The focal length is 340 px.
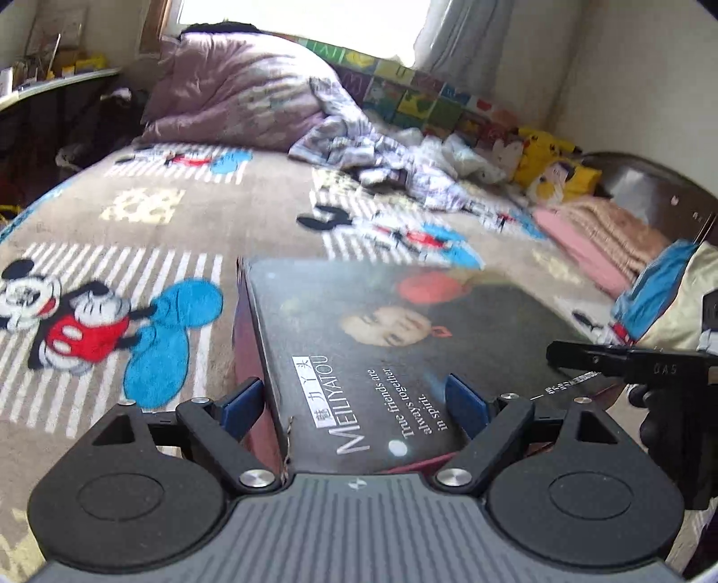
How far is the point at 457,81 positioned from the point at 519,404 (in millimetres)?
1745

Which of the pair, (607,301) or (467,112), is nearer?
(607,301)

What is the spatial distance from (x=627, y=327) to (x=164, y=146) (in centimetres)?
130.7

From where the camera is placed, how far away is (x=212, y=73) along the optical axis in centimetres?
80.3

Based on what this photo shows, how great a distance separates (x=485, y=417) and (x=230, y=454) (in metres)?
0.075

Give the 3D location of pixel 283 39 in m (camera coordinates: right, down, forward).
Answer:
(-0.282, -1.004, 0.992)

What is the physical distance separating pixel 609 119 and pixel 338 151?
152.6 centimetres

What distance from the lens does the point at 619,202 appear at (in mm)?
1121

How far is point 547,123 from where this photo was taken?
5.258ft

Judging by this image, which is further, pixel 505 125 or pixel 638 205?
pixel 505 125

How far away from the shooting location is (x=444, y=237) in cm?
71.4

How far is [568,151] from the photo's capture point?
1460mm

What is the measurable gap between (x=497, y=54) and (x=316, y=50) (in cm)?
93.4

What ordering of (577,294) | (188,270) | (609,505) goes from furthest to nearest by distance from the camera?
1. (577,294)
2. (188,270)
3. (609,505)

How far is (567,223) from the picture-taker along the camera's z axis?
102.5 centimetres

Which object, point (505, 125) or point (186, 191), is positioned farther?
point (505, 125)

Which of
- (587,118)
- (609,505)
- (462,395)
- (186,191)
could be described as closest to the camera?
(609,505)

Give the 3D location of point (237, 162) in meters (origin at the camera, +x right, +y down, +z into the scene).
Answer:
(-0.297, -0.344, 0.756)

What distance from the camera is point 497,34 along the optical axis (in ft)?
3.950

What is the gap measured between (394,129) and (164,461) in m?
1.603

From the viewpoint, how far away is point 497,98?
1476 mm

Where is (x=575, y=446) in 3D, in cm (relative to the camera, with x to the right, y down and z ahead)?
(5.2, 3.5, 6.2)

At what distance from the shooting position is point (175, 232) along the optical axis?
452mm
